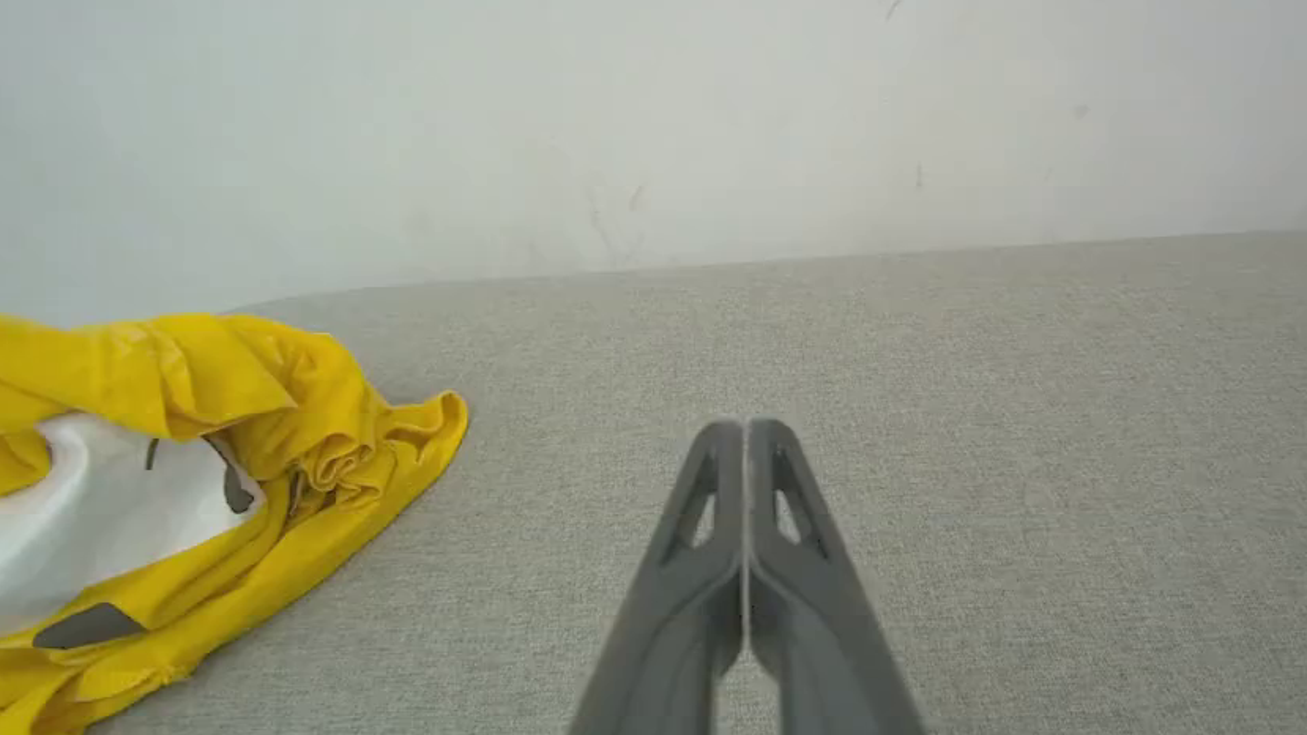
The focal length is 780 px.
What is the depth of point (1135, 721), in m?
0.22
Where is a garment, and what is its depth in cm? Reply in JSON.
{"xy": [141, 518], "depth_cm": 23.9}
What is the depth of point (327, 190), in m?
0.60
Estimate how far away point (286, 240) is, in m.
0.62
